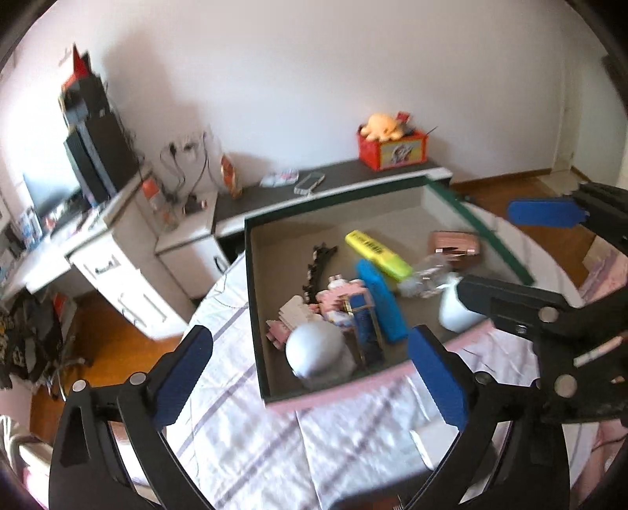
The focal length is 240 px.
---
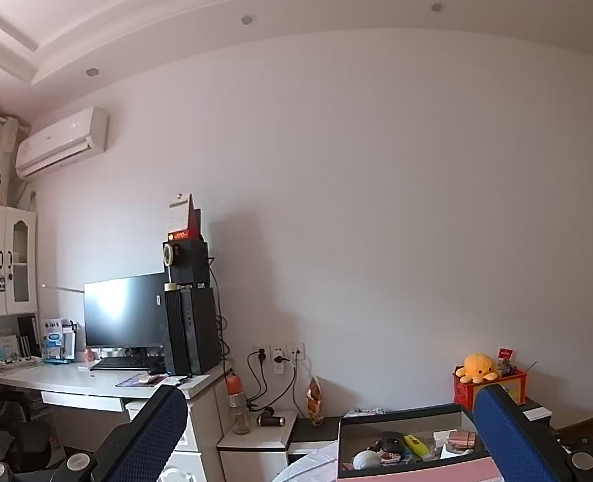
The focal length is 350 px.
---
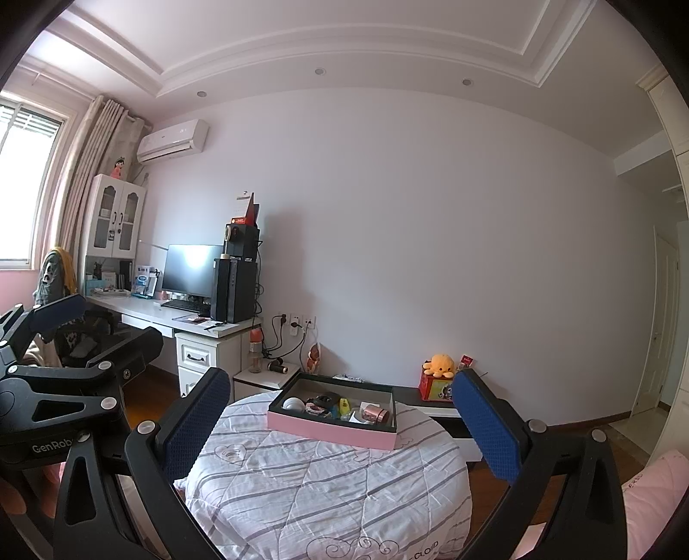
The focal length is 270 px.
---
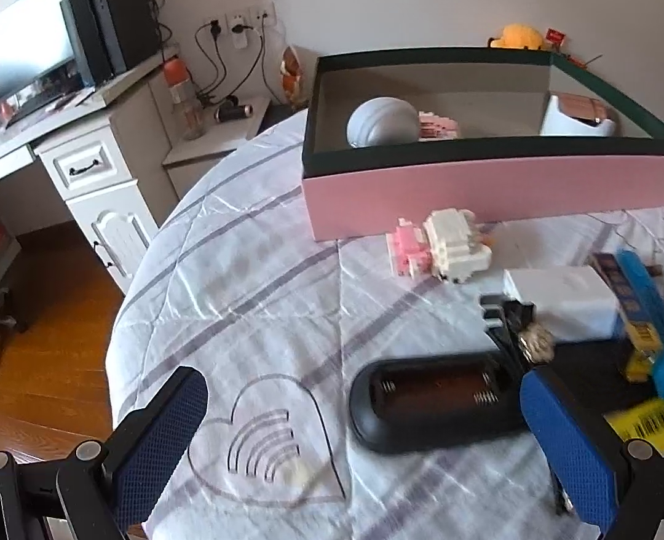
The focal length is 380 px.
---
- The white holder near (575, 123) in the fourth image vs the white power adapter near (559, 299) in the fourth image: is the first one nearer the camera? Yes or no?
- no
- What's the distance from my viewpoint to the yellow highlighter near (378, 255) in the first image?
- around 10.8 inches
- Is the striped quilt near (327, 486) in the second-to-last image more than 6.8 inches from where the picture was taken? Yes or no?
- yes
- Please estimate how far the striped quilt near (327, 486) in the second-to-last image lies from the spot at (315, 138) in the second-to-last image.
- around 77.3 inches
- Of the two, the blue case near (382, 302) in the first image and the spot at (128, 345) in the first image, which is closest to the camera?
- the blue case near (382, 302) in the first image
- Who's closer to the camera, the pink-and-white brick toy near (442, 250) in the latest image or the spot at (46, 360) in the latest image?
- the pink-and-white brick toy near (442, 250) in the latest image
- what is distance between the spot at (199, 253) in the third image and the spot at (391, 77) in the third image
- around 74.2 inches
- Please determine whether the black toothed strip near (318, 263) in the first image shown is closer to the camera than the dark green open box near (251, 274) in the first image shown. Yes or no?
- no
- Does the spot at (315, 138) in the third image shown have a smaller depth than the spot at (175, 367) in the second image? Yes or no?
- no
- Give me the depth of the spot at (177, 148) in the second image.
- around 73.6 inches
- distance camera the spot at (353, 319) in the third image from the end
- around 62.8 inches
